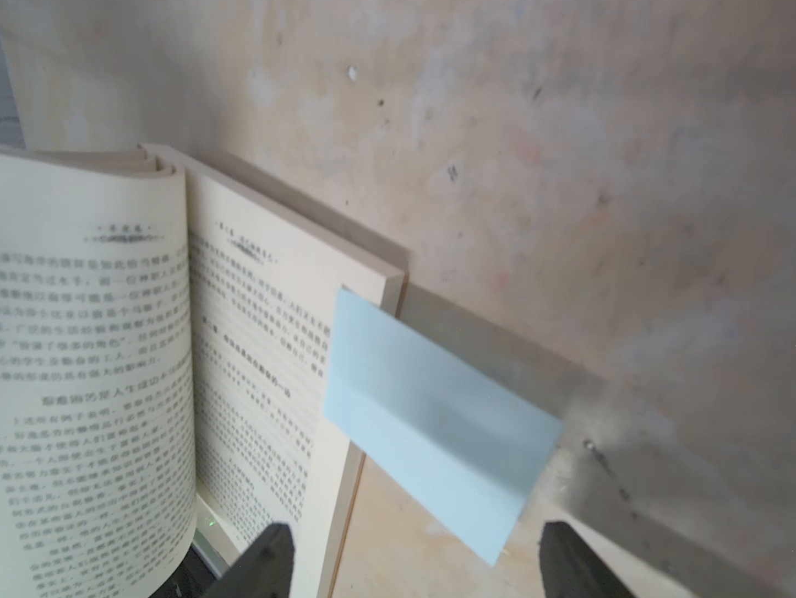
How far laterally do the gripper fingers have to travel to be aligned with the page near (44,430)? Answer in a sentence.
The left/right gap between the gripper fingers and the page near (44,430) measures 152 mm to the left.
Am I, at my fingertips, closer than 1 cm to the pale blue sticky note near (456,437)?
no
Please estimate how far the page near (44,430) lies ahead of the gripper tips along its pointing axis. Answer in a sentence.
Measured along the approach axis, the fingertips are short of the page near (44,430) by 48 mm.
